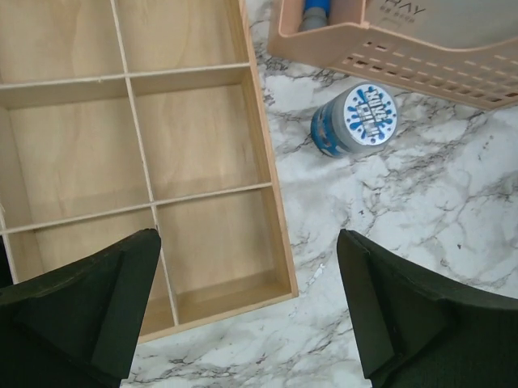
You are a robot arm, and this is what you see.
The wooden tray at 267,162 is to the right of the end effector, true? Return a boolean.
True
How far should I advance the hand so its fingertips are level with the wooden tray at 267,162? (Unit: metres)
About 0.134 metres.
